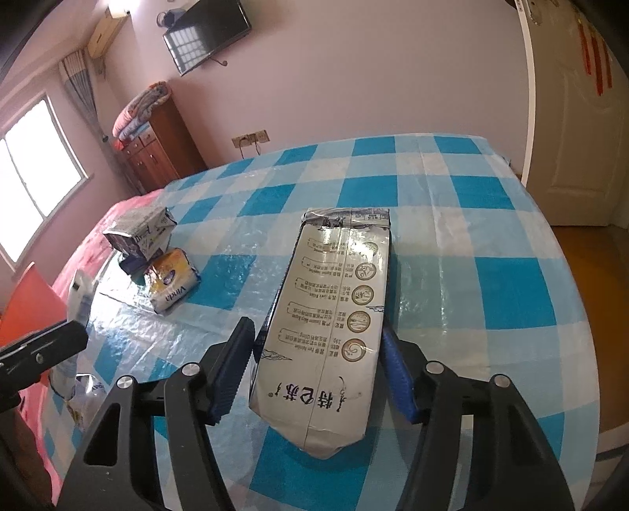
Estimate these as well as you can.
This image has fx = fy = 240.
[request] How far away does point [198, 91] sit from the point where this was shot?
[reply] ~131.8 cm
[request] How long would a straight line from point [299, 373] to point [349, 393] be?
[reply] ~2.3 cm
[request] What's the depth to point [268, 150]?
[reply] ~157.6 cm
[request] Could you figure out which of point [136, 361] and point [349, 393] is farther away?
[reply] point [136, 361]
[request] Range to point [299, 373]?
[reply] ~9.5 cm
